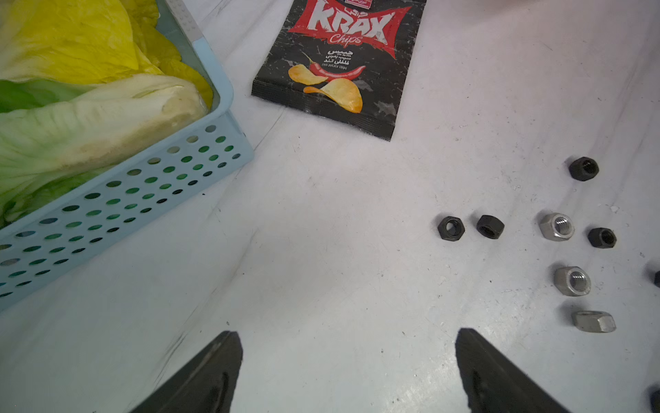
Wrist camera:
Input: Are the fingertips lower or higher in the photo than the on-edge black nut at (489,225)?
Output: Lower.
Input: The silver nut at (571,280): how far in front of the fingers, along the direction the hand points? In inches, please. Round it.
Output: Approx. 4 inches.
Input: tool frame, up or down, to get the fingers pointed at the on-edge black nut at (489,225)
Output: Down.
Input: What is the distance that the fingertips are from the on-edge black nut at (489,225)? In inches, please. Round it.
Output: Approx. 7 inches.
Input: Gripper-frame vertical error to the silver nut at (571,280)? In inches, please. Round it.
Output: 3 inches down.
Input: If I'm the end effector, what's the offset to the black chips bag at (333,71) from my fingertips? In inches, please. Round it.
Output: 0 inches to the left, 4 inches up and 9 inches forward.
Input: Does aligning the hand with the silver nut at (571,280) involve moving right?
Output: Yes.
